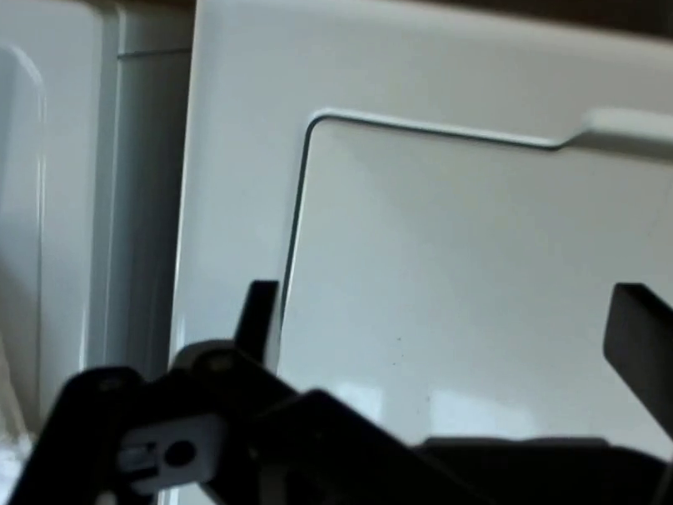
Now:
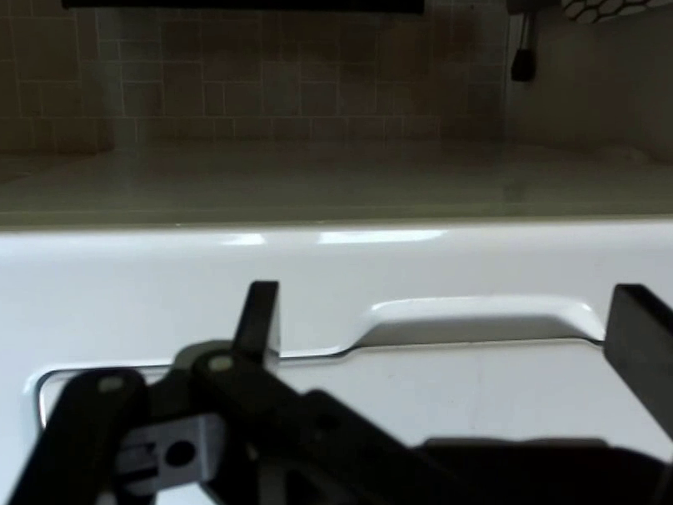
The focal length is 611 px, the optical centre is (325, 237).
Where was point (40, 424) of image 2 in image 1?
[306, 157]
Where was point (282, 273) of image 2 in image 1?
[527, 66]
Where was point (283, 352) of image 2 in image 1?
[510, 135]
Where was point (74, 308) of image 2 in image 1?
[357, 64]
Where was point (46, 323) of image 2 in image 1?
[332, 73]
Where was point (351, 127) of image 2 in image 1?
hidden
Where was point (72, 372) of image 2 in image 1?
[340, 119]
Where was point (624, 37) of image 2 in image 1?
out of view
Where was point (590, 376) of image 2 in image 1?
out of view
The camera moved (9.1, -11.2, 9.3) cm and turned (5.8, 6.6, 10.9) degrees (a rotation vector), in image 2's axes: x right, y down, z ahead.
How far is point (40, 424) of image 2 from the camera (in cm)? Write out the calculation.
Same point in image 1: (306, 157)
Lens distortion: small
Corrected for the turn = (306, 157) rotated by (-5.8, -6.6, -10.9) degrees = (227, 230)
Shift in y = 230 - 424 = -194 px
Pixels from centre = 230 - 237 = -7 px
Depth = (focal length × move down - pixels from centre × move ahead) / shift = (611 × (-11.2) - (-7) × 9.3) / (-194) = (-6843.2 - (-65.1)) / (-194) = -6778.1 / (-194) = 34.9 cm
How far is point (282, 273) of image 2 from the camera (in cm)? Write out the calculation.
Same point in image 1: (527, 66)
Lens distortion: small
Corrected for the turn = (527, 66) rotated by (-5.8, -6.6, -10.9) degrees = (420, 108)
Shift in y = 108 - 273 = -165 px
Pixels from centre = 108 - 237 = -129 px
Depth = (focal length × move down - pixels from centre × move ahead) / shift = (611 × (-11.2) - (-129) × 9.3) / (-165) = (-6843.2 - (-1199.7)) / (-165) = -5643.5 / (-165) = 34.2 cm
